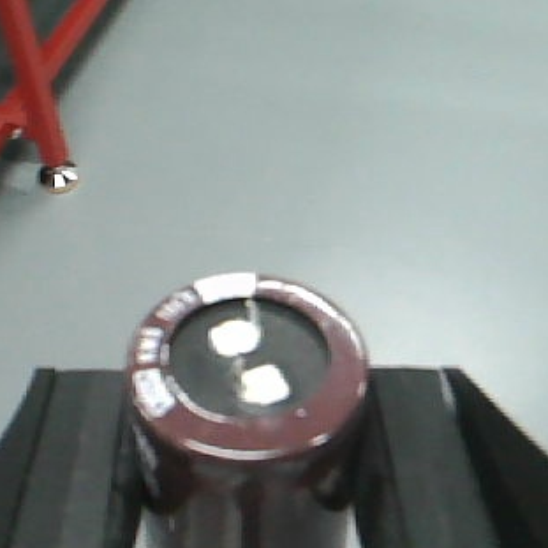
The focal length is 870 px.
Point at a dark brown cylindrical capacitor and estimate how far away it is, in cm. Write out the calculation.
Location: (249, 471)
Edge pixels: (134, 453), (355, 453)
Size in the image = 355 − 134 = 221 px
Actual size ≈ 2.9 cm
Depth = focal length × actual size / size in the image = 870 × 2.9 / 221 = 11.4 cm
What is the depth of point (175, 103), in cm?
174.7
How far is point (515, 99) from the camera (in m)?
1.693
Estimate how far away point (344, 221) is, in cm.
151.7
